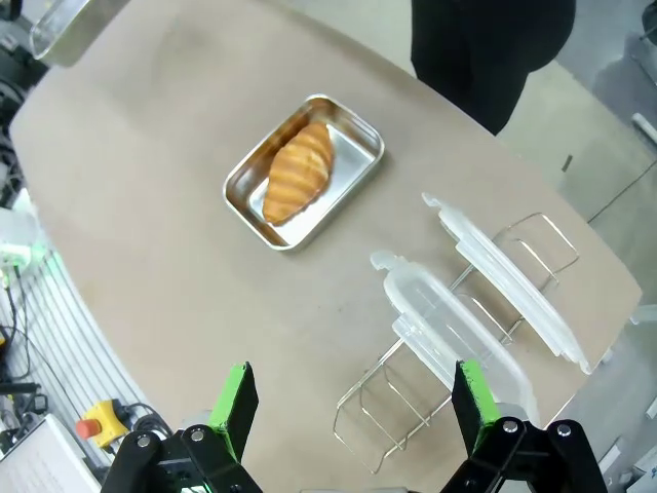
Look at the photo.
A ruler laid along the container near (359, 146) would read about 19 centimeters.
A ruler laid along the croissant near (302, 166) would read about 12 centimeters.
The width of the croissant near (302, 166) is 7 centimeters.
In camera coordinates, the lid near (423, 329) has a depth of 27 centimeters.
